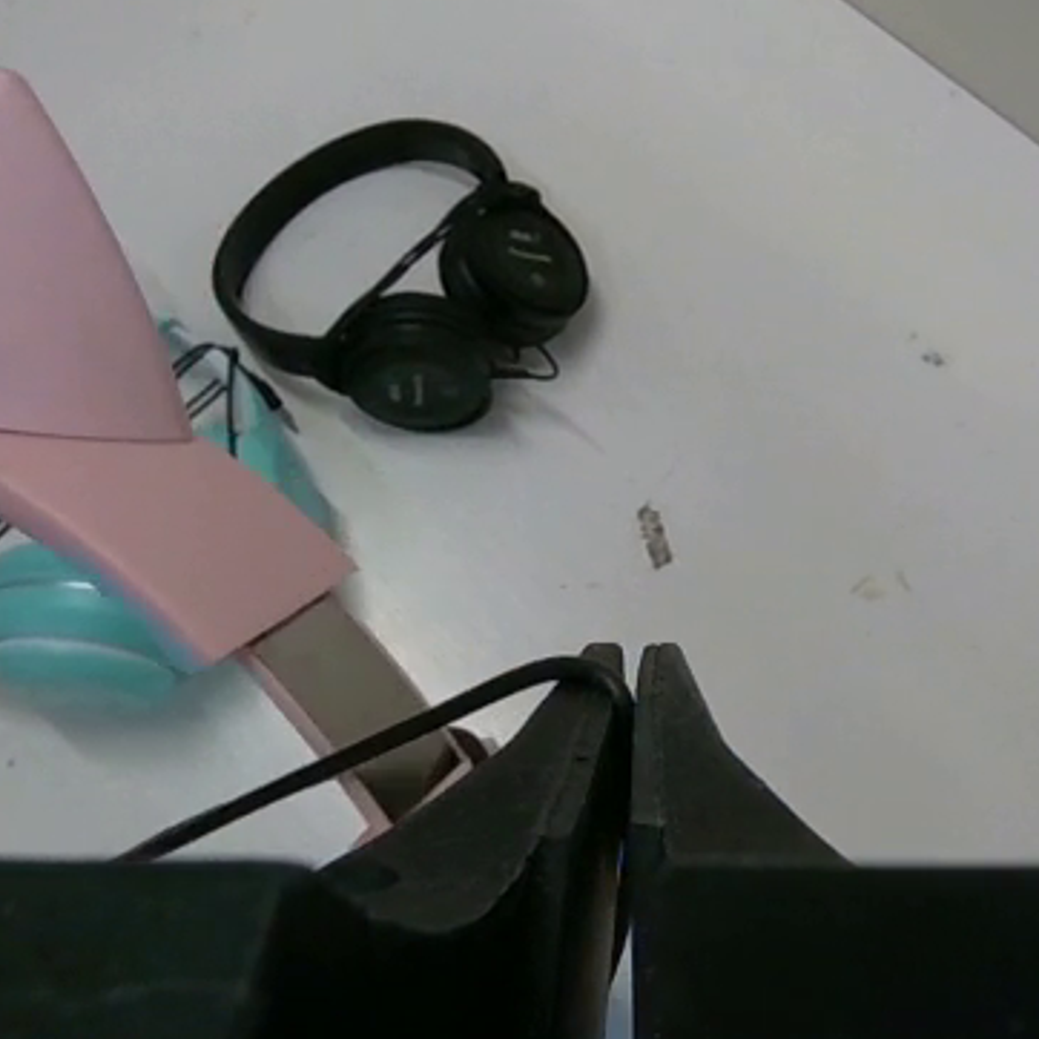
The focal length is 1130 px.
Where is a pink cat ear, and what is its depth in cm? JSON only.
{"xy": [10, 325], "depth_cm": 14.2}
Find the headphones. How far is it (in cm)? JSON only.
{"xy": [411, 357], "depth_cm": 48.1}
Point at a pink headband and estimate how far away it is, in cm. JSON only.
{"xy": [10, 383], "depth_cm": 14.2}
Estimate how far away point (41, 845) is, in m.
0.45
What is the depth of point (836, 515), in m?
0.52
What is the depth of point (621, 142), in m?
0.60
